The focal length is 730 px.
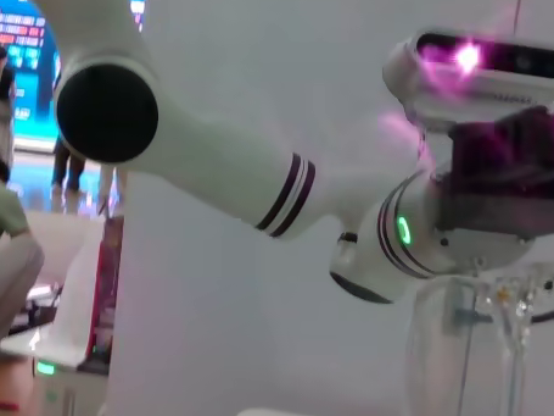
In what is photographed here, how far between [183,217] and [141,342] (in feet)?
0.491

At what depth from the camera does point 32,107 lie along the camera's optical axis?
479.7 cm

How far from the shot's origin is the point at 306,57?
766 millimetres

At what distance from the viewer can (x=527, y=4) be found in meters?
0.721

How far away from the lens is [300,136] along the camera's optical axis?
2.536ft

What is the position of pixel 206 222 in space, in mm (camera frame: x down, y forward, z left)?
(16, 802, 77)

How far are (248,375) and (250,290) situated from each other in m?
0.092

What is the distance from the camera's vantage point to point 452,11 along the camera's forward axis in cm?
73.4

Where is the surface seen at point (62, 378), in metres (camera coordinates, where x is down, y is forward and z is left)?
(0.461, 2.022, 0.580)

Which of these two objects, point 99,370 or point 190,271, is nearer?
point 190,271

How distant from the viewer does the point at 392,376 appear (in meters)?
0.773

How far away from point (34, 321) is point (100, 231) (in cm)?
80.8

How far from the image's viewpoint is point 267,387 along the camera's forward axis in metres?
0.804

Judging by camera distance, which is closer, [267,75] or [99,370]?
[267,75]

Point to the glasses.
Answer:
[468, 376]

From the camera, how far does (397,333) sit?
76.9cm

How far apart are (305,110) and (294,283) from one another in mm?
184
